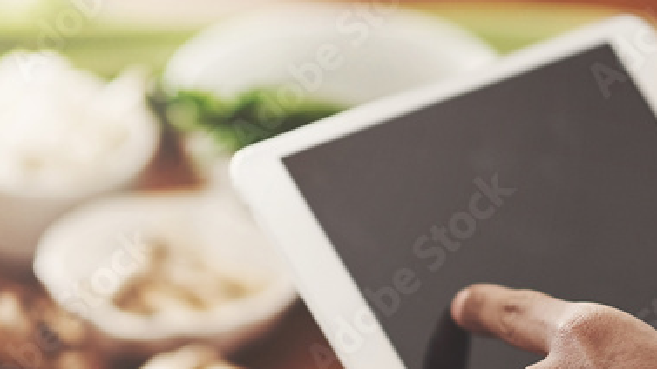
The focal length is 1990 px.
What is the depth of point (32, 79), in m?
0.991
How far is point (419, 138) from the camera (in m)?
0.765
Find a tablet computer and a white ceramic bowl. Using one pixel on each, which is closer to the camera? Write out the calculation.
Tablet computer: at (514, 220), depth ≈ 76.4 cm
White ceramic bowl: at (325, 51), depth ≈ 101.8 cm
Compare the depths: 76.4 < 101.8
Closer: tablet computer
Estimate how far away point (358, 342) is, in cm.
73.4
